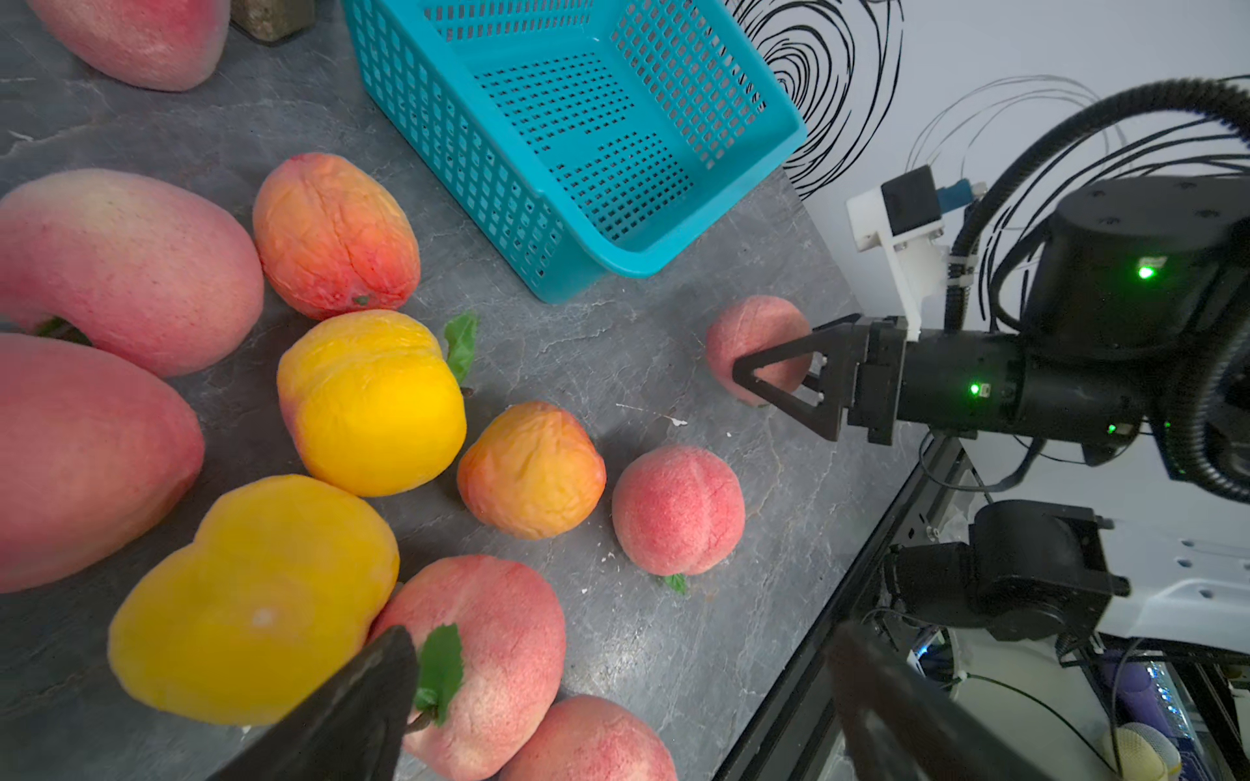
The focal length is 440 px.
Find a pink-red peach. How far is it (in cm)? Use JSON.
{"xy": [679, 511], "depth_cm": 24.1}
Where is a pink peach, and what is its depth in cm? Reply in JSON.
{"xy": [762, 321], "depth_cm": 30.7}
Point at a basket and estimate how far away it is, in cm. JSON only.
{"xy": [596, 120], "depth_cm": 42.4}
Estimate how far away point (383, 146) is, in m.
0.293
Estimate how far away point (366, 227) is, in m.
0.200
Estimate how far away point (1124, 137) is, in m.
0.440
